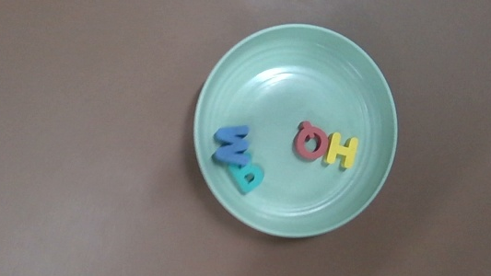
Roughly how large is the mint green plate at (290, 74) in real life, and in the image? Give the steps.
True size ≈ 19.9 cm
Edge pixels: (222, 204), (369, 57)
Apparent size = sqrt((369 - 222)^2 + (204 - 57)^2) = 208 px
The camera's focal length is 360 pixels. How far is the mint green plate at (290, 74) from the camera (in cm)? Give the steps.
Depth = focal length * true size / apparent size = 360 * 19.9 / 208 = 34.4 cm
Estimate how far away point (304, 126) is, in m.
0.355
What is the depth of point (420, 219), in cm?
38.9
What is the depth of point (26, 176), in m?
0.325
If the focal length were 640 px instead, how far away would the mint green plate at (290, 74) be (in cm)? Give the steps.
Depth = focal length * true size / apparent size = 640 * 19.9 / 208 = 61.2 cm
